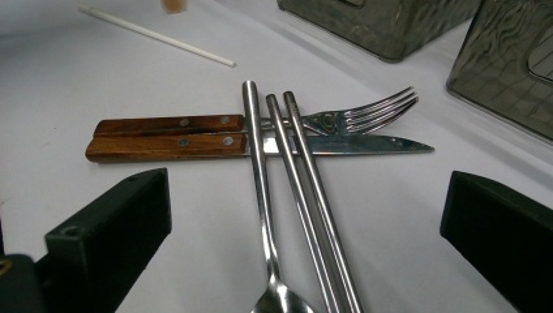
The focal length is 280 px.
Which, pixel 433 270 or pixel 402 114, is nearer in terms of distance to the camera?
pixel 433 270

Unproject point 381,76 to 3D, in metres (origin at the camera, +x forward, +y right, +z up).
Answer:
(0.204, 0.077, 0.059)

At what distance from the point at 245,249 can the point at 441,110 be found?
0.147m

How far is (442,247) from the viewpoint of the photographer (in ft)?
0.412

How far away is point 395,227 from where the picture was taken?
0.134 metres

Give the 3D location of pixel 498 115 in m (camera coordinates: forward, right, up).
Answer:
(0.170, 0.135, 0.025)

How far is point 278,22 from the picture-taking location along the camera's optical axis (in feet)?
0.874

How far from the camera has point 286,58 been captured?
0.228 meters

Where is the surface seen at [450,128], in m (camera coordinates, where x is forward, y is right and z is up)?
(0.169, 0.105, 0.017)

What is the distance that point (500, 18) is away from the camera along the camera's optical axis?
14.6 cm

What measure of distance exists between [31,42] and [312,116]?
318mm

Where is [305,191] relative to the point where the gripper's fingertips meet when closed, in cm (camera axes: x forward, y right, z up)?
(3.8, 0.7, -1.0)

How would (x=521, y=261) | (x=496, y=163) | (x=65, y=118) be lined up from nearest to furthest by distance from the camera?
(x=521, y=261)
(x=496, y=163)
(x=65, y=118)

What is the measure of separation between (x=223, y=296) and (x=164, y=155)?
0.086 meters

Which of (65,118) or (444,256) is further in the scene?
(65,118)

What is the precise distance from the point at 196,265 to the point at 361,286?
7.4 centimetres

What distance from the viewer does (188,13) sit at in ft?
0.990

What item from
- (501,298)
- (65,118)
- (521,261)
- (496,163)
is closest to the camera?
(521,261)

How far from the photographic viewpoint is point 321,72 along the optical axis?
21.2 centimetres

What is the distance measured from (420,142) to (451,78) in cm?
5.6

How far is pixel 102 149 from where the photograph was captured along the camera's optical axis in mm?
168

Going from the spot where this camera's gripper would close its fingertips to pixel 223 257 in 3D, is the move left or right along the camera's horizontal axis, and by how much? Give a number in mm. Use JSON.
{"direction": "left", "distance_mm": 33}

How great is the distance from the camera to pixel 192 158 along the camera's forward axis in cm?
17.1

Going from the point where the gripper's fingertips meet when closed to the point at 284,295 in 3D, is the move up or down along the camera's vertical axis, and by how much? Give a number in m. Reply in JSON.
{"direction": "down", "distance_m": 0.049}

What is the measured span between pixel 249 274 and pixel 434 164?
0.113 meters

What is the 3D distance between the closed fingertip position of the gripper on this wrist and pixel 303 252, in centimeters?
4.0

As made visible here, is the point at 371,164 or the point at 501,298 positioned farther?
the point at 371,164
